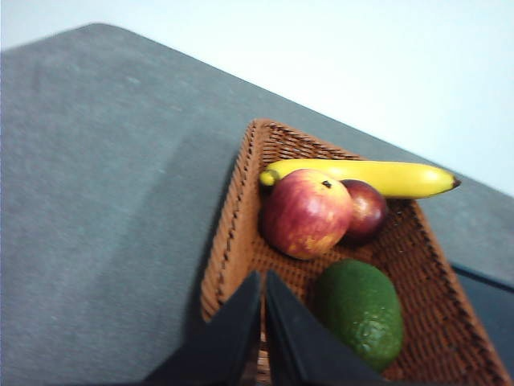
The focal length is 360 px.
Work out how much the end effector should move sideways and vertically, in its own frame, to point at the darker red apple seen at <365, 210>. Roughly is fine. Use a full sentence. The in-plane displacement from the gripper axis to the darker red apple seen at <365, 210> amounts to 9 centimeters to the right and 6 centimeters down.
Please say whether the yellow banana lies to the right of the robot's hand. yes
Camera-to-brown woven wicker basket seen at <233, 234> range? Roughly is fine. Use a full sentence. In this image, the depth of the brown woven wicker basket is roughly 22 centimeters.
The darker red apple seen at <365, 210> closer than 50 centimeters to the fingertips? yes
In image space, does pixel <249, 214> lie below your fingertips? No.
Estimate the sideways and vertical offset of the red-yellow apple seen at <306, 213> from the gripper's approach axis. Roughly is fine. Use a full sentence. The sideways and vertical offset from the gripper's axis to the red-yellow apple seen at <306, 213> is 3 centimeters to the right and 4 centimeters down.
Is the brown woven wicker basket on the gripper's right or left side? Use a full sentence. To bring the tool in line with the brown woven wicker basket, nudge it left.
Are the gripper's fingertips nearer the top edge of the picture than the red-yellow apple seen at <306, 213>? No.
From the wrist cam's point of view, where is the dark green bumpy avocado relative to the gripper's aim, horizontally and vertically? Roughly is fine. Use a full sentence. The gripper is lined up with the dark green bumpy avocado once it moves 6 centimeters to the right and 8 centimeters down.
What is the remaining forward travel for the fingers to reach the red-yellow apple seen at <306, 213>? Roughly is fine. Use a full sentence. Ignoring sideways offset, the red-yellow apple seen at <306, 213> is ahead of the fingertips along the approach axis by 15 centimeters.
